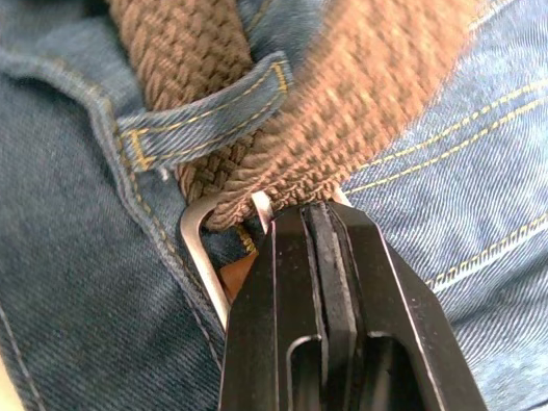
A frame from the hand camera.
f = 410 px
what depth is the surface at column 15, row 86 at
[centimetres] 10 cm
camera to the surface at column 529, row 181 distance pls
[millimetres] 128 mm
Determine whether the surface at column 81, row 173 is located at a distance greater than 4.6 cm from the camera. Yes
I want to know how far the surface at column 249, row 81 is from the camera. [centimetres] 10 cm
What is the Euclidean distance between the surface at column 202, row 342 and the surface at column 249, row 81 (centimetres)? 6 cm
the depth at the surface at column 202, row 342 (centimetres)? 10 cm
